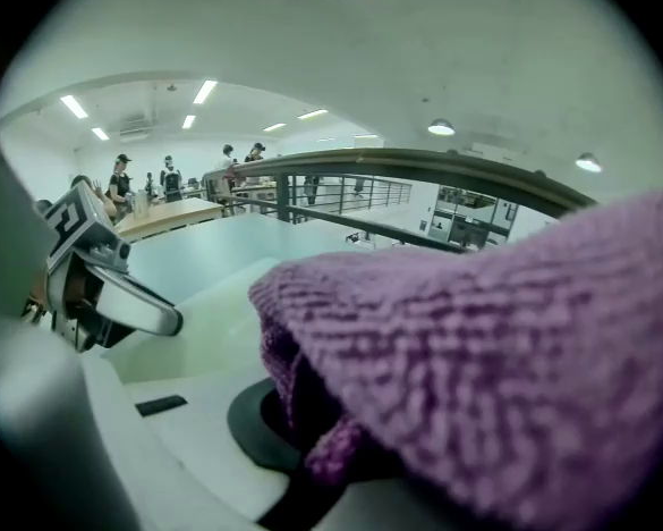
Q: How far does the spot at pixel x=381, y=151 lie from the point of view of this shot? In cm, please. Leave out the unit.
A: 41
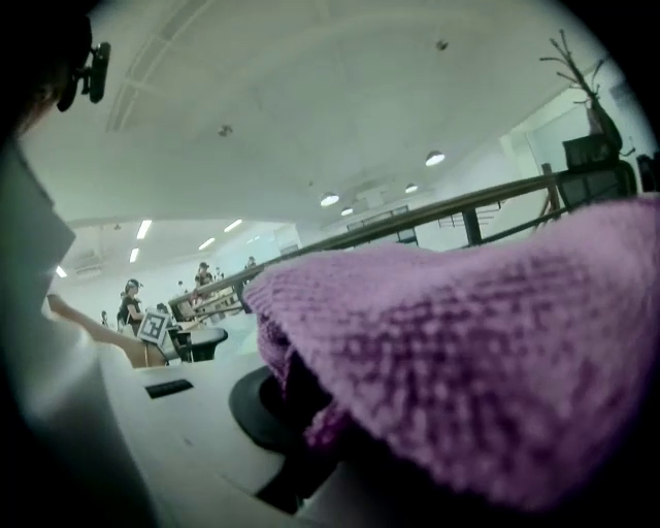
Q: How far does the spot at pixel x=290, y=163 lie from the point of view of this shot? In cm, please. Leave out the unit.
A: 335
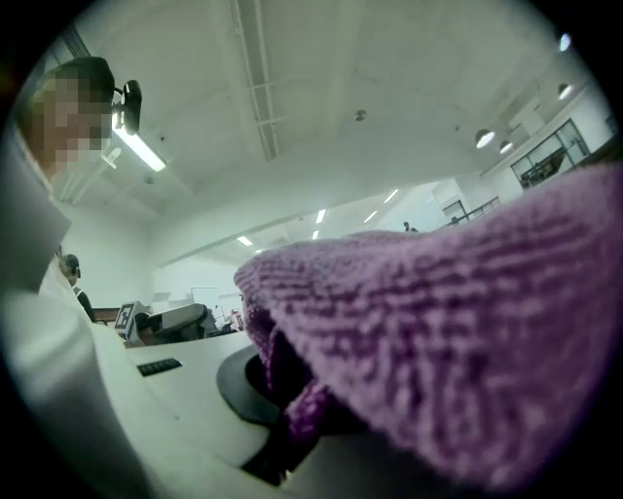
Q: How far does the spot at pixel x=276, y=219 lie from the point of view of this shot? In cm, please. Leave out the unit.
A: 257
